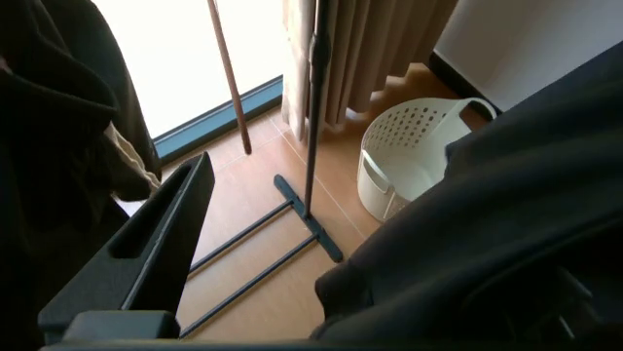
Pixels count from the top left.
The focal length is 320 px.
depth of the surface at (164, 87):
113.5 cm
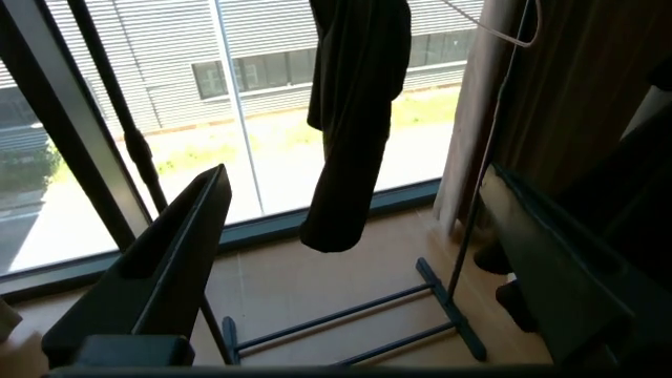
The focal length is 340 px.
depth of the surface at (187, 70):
115.1 cm
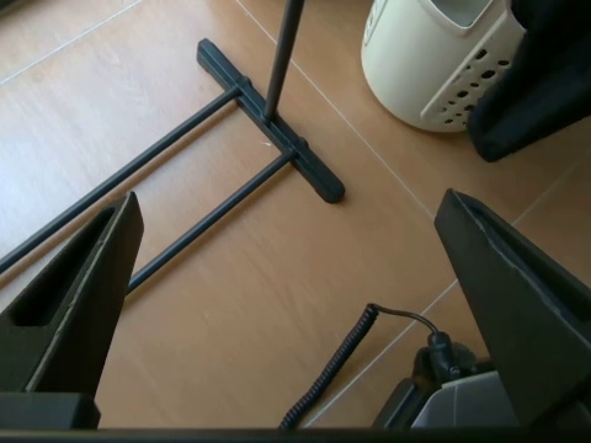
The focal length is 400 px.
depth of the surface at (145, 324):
66.4 cm
